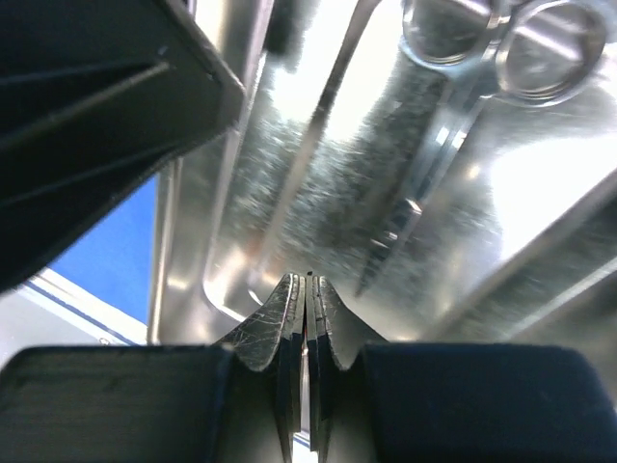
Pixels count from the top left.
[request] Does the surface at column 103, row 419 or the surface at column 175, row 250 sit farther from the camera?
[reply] the surface at column 175, row 250
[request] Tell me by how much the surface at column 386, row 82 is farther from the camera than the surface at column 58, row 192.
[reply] 0.044 m
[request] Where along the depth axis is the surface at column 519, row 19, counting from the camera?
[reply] 0.095 m
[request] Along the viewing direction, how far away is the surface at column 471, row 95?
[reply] 0.111 m
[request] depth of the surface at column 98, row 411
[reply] 0.029 m
